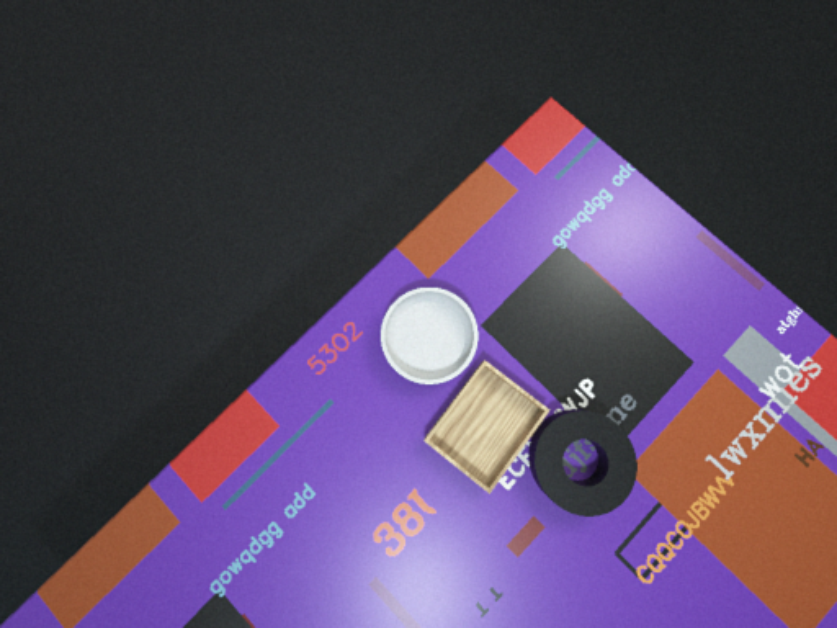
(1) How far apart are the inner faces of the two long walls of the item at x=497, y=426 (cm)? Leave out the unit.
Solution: 5.4
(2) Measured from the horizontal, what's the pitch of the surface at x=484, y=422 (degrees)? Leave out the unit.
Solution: 0
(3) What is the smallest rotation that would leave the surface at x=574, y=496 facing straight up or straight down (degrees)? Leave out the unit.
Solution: 0
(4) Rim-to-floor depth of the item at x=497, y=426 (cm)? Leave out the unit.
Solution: 1.2
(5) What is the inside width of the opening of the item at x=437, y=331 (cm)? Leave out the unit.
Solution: 6.6
